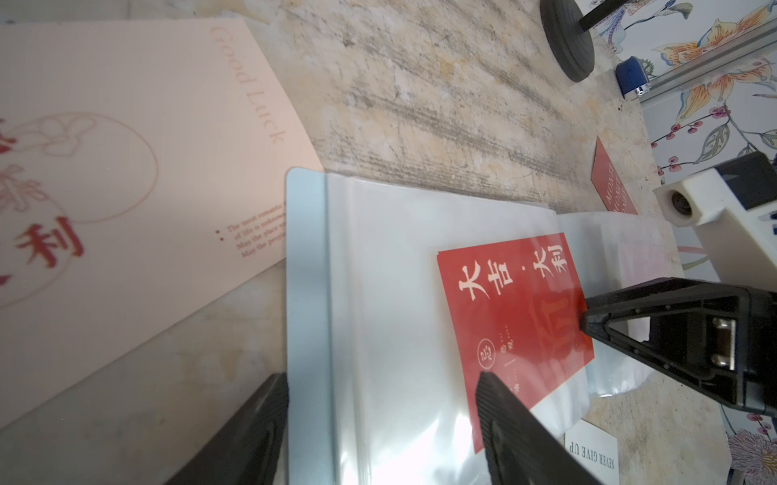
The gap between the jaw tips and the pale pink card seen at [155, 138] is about 11.2 cm.
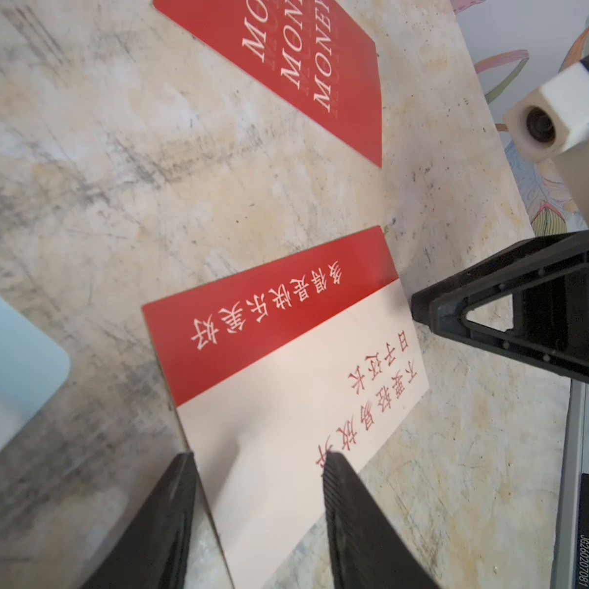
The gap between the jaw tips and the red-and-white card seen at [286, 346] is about 4.7 cm.
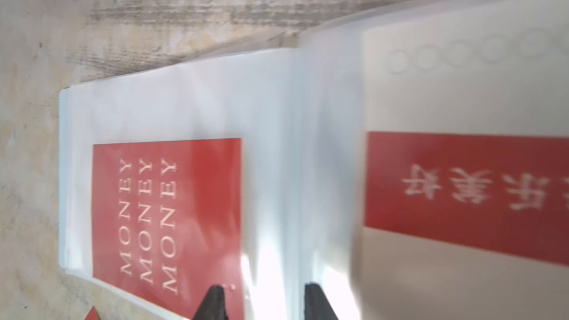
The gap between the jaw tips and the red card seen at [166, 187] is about 9.2 cm.
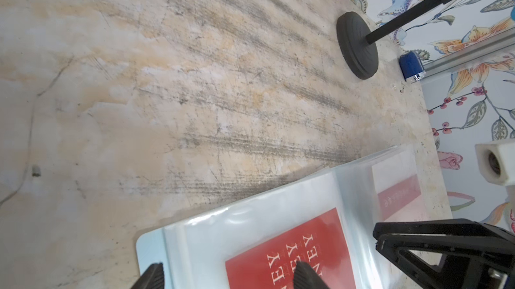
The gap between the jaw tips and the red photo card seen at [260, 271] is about 8.2 cm.
